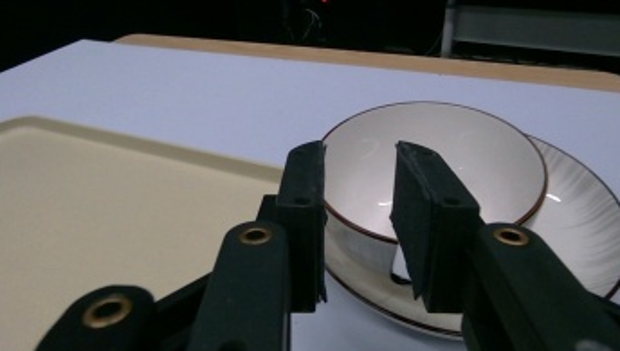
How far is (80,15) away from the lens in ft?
3.748

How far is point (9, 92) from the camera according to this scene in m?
0.507

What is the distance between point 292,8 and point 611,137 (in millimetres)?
1718

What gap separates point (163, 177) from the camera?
0.328 meters

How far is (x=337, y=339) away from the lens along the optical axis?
0.204 meters

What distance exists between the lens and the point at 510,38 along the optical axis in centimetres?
149.3

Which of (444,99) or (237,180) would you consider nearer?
(237,180)

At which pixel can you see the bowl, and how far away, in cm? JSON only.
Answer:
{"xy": [458, 155], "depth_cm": 23.0}

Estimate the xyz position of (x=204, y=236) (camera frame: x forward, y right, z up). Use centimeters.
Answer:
(26.9, -7.1, -4.1)

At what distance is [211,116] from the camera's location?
0.409 meters

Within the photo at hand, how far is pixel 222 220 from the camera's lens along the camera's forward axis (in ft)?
0.918

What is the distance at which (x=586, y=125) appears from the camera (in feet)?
1.085

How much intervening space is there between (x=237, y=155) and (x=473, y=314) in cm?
29.4

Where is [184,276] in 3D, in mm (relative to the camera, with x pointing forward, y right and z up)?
(245, -76, -62)

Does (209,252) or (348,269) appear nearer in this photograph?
(348,269)

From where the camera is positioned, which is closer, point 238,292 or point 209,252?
point 238,292

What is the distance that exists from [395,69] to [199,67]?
0.257 meters

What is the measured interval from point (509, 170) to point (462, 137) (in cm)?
3.4
